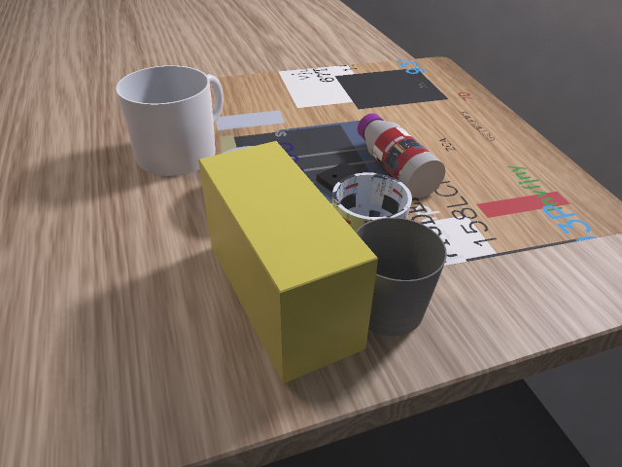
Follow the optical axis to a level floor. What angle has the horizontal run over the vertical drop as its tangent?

49°.

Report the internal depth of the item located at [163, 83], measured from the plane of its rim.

8 cm.

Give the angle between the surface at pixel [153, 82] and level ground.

89°.

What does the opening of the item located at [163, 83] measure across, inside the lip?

9 cm.

